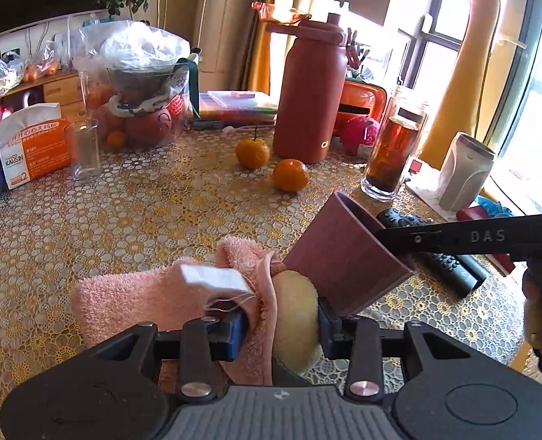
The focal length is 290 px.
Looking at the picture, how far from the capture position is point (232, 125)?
56.6 cm

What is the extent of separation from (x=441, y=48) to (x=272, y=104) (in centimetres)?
261.3

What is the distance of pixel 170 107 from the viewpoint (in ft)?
1.467

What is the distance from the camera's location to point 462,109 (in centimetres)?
74.6

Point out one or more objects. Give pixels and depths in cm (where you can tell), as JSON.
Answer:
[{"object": "empty glass", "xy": [86, 149]}, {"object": "tissue box", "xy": [34, 149]}, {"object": "lace tablecloth", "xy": [130, 218]}, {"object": "red flask", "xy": [310, 95], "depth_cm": 41.9}, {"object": "glass tea bottle", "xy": [393, 149]}, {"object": "bunched pink towel", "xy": [149, 294]}]

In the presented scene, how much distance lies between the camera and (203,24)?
1377 mm

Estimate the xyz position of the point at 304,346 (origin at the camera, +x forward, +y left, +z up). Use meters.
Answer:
(0.119, -0.015, -0.056)

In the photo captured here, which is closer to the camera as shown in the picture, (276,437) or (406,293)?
(276,437)

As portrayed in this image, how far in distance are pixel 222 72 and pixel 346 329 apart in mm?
1718

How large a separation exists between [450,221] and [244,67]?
1448 mm

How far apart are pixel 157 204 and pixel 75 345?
0.199m

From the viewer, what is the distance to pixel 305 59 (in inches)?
15.30

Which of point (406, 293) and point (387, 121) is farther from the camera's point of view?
point (387, 121)

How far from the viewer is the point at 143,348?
0.239ft

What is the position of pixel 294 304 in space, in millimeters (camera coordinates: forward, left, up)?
(128, -11, -39)

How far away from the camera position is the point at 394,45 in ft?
6.535

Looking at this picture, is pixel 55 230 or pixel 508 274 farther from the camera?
pixel 508 274

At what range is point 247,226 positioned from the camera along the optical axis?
326 millimetres
